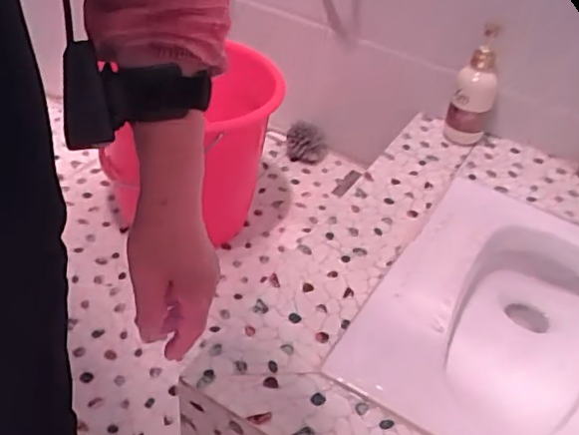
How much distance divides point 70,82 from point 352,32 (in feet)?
2.79

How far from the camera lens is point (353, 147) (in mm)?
1269

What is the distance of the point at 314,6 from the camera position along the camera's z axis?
130.5cm

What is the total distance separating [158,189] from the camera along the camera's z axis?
41.4 cm

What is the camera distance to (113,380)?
35.36 inches

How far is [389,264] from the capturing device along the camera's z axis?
87.5cm

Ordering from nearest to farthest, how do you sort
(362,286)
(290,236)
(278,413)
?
(278,413), (362,286), (290,236)

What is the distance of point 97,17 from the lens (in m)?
0.39

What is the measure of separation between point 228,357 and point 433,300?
0.28 meters

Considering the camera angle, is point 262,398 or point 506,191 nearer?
point 262,398

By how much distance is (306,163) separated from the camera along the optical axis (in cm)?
134.7

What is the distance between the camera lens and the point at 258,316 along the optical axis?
0.79 metres

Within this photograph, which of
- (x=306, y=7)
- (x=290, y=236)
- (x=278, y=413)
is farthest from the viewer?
(x=306, y=7)

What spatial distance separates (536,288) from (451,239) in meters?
0.16

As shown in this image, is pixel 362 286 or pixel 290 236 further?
pixel 290 236

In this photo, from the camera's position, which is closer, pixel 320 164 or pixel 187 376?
pixel 187 376

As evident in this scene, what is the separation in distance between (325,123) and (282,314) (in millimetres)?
646

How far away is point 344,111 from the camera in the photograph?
132.3 cm

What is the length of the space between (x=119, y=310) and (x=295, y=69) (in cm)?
71.6

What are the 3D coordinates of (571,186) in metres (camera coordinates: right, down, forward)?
(0.469, -0.052, 1.009)

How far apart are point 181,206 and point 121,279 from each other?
67.1cm

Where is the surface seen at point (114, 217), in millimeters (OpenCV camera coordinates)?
(-336, 1, 1161)

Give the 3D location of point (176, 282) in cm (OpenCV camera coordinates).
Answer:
(-7.9, 4.6, 42.8)
